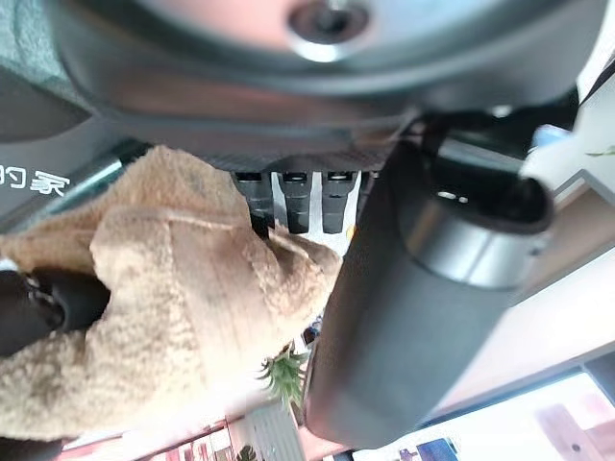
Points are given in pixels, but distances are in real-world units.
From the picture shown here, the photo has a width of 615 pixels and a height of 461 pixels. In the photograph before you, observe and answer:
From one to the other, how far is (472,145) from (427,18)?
0.070 feet

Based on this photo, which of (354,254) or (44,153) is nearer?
(354,254)

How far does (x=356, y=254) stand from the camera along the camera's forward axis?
0.210 ft

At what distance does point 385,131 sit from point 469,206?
0.077ft

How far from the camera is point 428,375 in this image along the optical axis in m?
0.064

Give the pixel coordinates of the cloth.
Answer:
(173, 308)

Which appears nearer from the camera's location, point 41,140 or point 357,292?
point 357,292

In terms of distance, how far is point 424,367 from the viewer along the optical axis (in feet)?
0.208

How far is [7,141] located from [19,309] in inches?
8.29

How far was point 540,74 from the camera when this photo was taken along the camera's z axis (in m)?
0.048

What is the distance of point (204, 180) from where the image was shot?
0.134m

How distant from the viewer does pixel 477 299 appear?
5.3cm

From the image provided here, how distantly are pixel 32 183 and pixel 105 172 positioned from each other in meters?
0.057

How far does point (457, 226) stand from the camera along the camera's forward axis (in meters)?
0.049

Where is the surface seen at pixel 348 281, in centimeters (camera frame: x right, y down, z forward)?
(0.6, 0.9, 6.7)

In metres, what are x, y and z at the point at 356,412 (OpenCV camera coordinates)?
(0.010, 0.045, 0.077)

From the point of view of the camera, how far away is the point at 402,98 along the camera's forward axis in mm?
53
